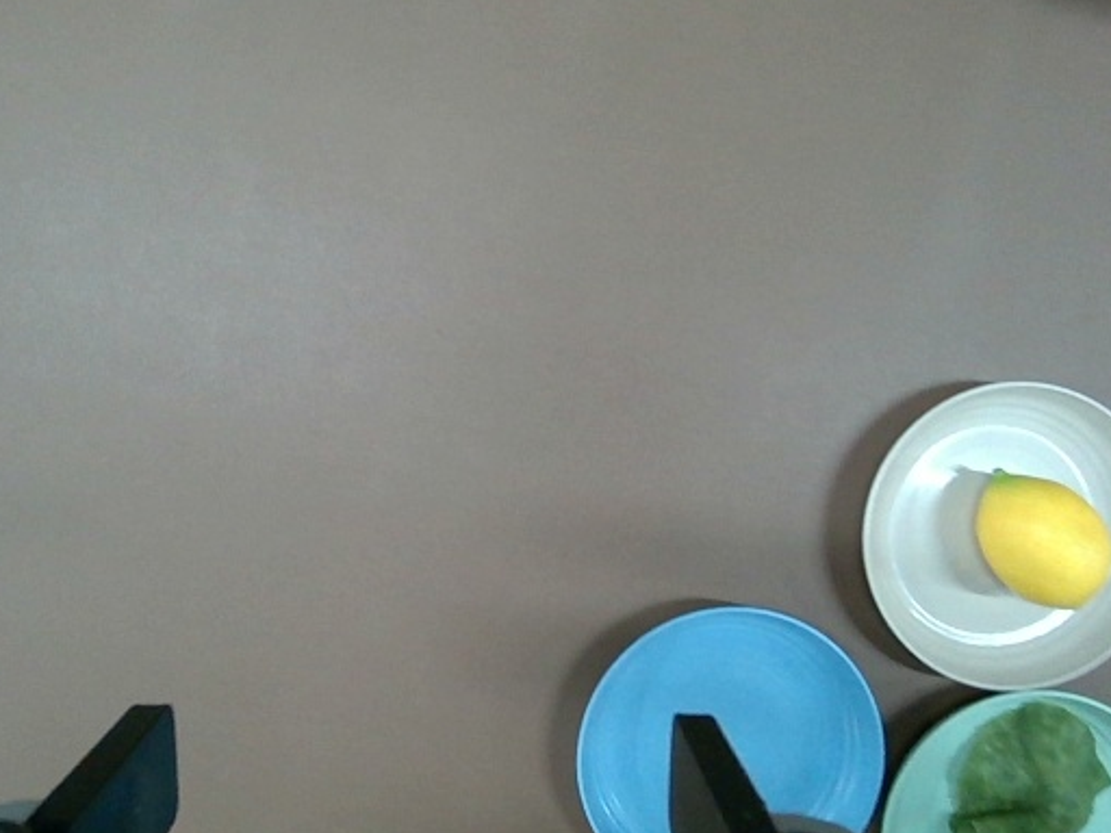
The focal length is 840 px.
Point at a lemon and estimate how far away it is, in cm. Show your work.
Position in the image: (1042, 536)
Edges: (1017, 593), (1069, 488)
Size in pixels = √((1069 - 1017)² + (593 - 488)²) = 117 px
True size ≈ 7.1 cm
Distance from the camera = focal length × true size / size in pixels = 840 × 7.1 / 117 = 51.0 cm
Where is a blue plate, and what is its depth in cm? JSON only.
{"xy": [797, 710], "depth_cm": 55.3}
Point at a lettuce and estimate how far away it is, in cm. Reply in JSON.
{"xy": [1031, 775], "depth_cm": 55.4}
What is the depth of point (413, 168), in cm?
53.7
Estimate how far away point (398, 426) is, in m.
0.55
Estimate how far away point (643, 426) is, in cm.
54.7
